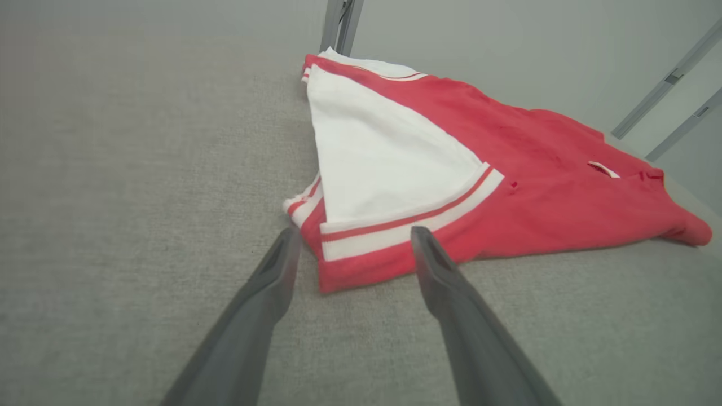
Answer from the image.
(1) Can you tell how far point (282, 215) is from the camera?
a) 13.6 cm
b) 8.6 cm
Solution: a) 13.6 cm
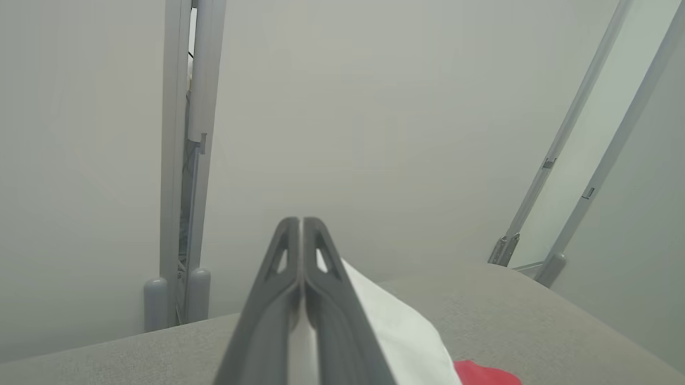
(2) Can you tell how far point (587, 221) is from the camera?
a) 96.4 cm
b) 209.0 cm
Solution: a) 96.4 cm
